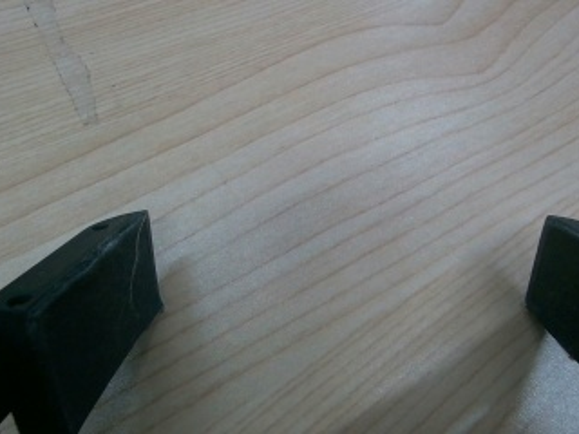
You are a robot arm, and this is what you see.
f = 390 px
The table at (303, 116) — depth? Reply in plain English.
In camera coordinates, the table at (303, 116) has a depth of 12.3 cm.
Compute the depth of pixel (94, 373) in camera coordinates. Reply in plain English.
Pixel (94, 373) sits 6.8 cm from the camera.
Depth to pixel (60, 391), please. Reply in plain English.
The depth of pixel (60, 391) is 6.1 cm.
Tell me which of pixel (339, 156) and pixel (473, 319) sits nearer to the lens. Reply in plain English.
Comparing how far pixel (339, 156) and pixel (473, 319) are from the camera, the nearer is pixel (473, 319).
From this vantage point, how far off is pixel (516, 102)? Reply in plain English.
In this image, the depth of pixel (516, 102) is roughly 12.2 cm.
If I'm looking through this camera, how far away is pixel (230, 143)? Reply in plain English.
The photo places pixel (230, 143) at a depth of 12.0 cm.
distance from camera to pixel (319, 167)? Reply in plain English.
Along the camera's viewing axis, pixel (319, 167) is 11.5 cm out.
